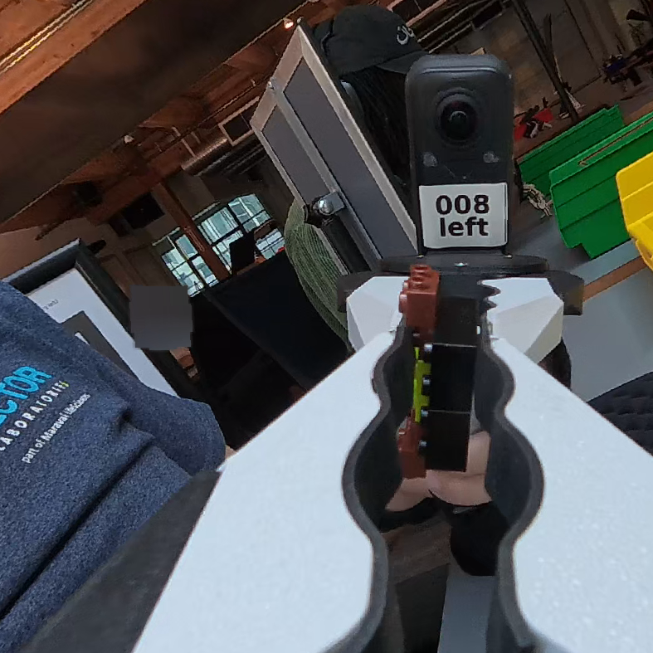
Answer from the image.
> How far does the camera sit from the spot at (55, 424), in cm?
34 centimetres
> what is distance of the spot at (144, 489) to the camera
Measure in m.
0.34 metres
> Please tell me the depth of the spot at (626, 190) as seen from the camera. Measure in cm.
62 centimetres
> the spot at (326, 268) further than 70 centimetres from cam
yes
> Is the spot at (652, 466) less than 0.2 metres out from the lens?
yes
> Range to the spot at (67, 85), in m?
5.69 metres
